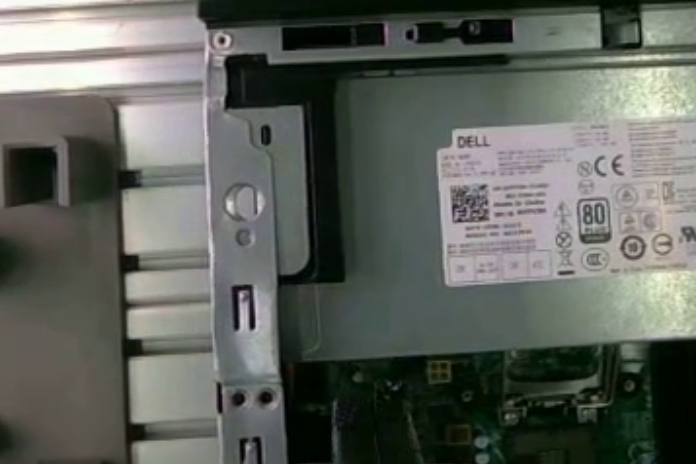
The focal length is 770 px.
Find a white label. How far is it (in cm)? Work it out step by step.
Pixel: (568, 199)
Endpoints: (582, 124), (591, 275)
Apparent span = √((591 - 582)² + (275 - 124)²) = 151 px
Actual span ≈ 4.2 cm
Distance from the camera = focal length · actual span / apparent span = 770 · 4.2 / 151 = 21.4 cm
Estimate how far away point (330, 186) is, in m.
0.199
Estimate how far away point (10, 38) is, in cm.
36.9
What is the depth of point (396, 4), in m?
0.201
